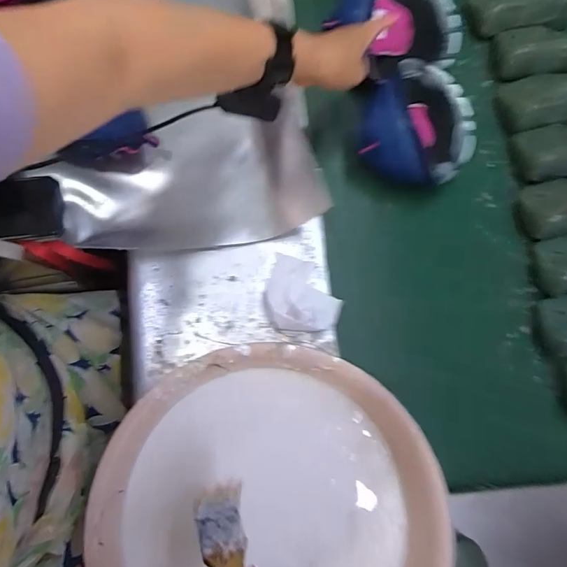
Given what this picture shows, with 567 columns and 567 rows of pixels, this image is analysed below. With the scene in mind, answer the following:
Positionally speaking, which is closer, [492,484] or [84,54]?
[84,54]

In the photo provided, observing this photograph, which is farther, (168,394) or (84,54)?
(168,394)

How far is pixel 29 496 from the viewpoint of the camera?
11.87 inches

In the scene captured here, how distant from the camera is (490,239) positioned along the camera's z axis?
60.5cm

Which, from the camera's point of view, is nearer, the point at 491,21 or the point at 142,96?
the point at 142,96

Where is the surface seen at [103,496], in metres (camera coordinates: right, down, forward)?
(-0.163, 0.192, 0.341)

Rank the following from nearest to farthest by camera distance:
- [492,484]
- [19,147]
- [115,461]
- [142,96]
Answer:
[19,147], [142,96], [115,461], [492,484]

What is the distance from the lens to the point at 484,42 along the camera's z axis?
696 millimetres

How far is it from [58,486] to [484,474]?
0.486m

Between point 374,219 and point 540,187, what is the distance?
0.783 feet

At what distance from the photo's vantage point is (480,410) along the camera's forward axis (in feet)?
1.733

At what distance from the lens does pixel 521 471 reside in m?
0.508

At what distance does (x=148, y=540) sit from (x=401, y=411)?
297 millimetres

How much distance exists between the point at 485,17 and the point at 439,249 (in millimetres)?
378

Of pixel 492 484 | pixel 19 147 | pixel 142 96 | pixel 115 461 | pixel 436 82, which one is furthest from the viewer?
pixel 436 82

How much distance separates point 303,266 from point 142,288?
0.209 meters

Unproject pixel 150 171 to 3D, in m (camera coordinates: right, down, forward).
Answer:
(-0.183, -0.152, 0.531)

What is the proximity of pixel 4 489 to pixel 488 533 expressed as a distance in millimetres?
510

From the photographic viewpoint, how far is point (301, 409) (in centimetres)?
47.0

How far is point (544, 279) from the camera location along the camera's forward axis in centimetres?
58.3

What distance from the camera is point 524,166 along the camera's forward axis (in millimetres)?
624

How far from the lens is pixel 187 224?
1.700 feet

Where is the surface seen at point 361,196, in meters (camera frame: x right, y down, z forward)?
(0.112, -0.130, 0.614)
